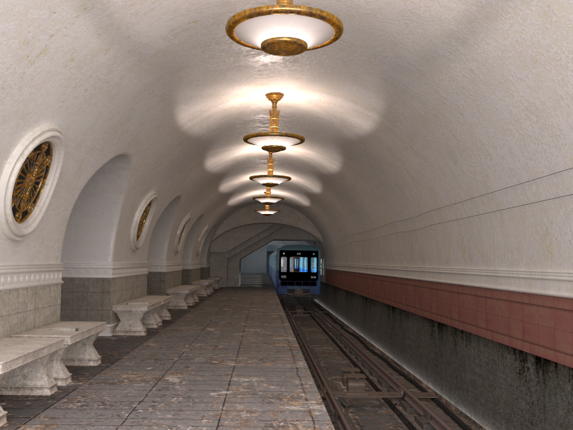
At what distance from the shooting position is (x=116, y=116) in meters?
7.82

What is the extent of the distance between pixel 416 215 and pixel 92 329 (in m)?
6.60

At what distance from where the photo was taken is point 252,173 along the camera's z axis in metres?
19.1

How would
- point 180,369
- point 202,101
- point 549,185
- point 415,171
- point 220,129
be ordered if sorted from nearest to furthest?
1. point 549,185
2. point 180,369
3. point 202,101
4. point 415,171
5. point 220,129

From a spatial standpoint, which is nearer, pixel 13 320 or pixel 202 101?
pixel 13 320

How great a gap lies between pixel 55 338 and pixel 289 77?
16.8 feet

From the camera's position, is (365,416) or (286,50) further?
(365,416)

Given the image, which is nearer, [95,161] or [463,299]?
[95,161]

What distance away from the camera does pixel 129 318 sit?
10.7 m

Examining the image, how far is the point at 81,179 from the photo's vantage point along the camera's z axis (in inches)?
315

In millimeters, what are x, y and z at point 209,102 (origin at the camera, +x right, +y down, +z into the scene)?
(-1221, -1777, 9941)

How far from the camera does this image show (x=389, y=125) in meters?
9.85

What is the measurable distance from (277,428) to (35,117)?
11.9ft

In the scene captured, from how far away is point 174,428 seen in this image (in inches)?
189

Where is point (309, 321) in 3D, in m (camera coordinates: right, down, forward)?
(0.94, 4.35, 25.77)

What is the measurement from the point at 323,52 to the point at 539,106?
3.05 meters

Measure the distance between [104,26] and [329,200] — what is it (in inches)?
585

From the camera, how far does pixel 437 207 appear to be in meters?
10.3

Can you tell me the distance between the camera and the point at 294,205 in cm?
2767

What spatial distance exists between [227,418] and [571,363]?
3439 millimetres

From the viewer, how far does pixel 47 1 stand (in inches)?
188

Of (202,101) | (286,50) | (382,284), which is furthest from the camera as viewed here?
(382,284)

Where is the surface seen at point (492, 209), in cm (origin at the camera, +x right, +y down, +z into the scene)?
(261, -7, 806)
